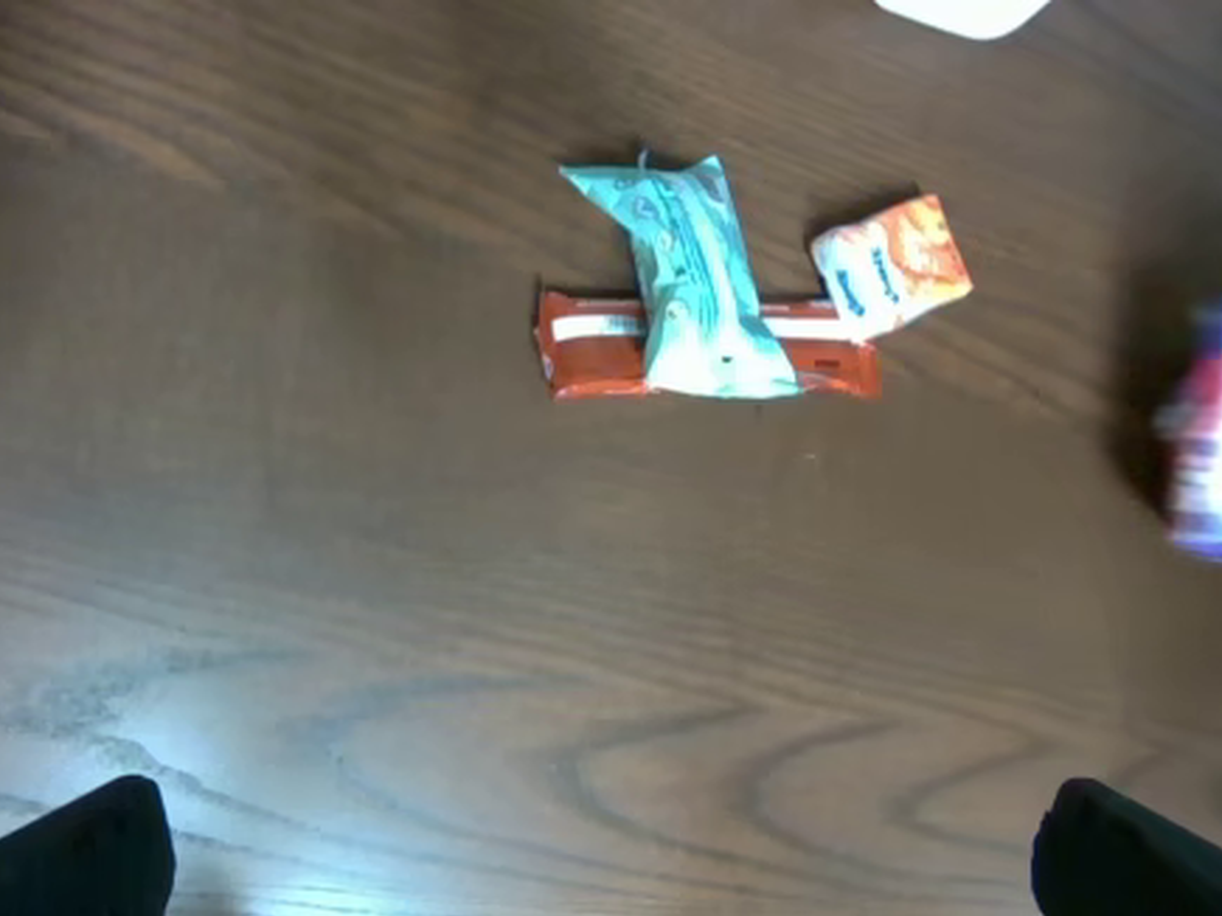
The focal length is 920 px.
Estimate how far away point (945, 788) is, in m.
0.49
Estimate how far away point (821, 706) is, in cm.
46.6
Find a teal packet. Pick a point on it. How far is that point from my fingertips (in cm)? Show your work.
Where the fingertips would meet: at (587, 830), depth ≈ 9.5 cm
Teal packet: at (717, 355), depth ≈ 37.8 cm
Ahead = object depth − fingertip depth = 37.8 − 9.5 = 28.3 cm
Right of the fingertips ≈ 5.1 cm
Down from the fingertips ≈ -9.6 cm
Straight-line distance = √(ahead² + right² + down²) = √(28.3² + 5.1² + (-9.6)²) = 30.3 cm
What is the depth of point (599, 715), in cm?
42.7
